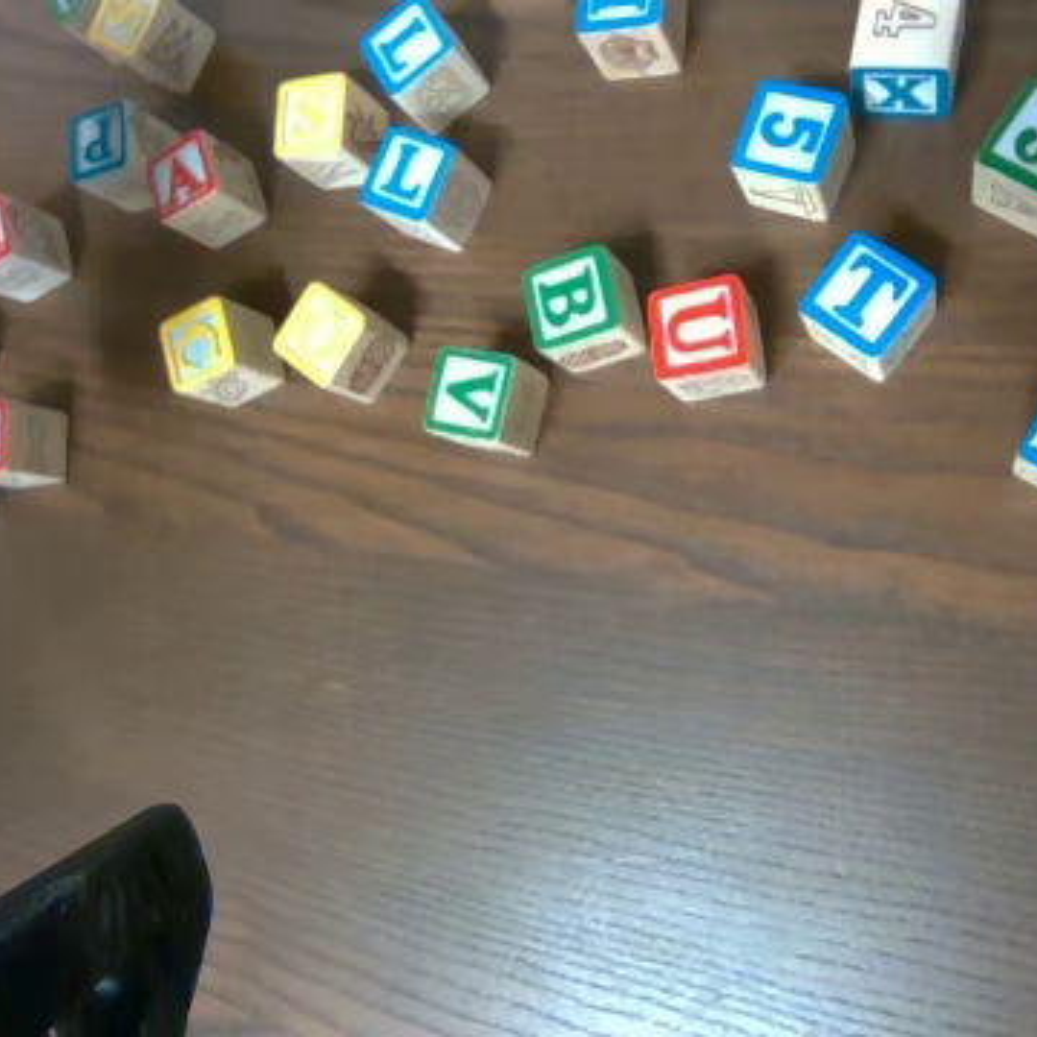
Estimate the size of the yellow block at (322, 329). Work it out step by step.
True span ≈ 3.0 cm
Edge pixels: (298, 369), (343, 298)
Span in the image = sqrt((343 - 298)^2 + (369 - 298)^2) = 84 px
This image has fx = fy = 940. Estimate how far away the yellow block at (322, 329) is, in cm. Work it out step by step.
Depth = focal length * true span / span in the image = 940 * 3.0 / 84 = 33.6 cm
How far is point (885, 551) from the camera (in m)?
0.296
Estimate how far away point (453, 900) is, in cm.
32.7
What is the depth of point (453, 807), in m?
0.331
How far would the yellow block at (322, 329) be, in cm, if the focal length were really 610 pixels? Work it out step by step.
Depth = focal length * true span / span in the image = 610 * 3.0 / 84 = 21.8 cm
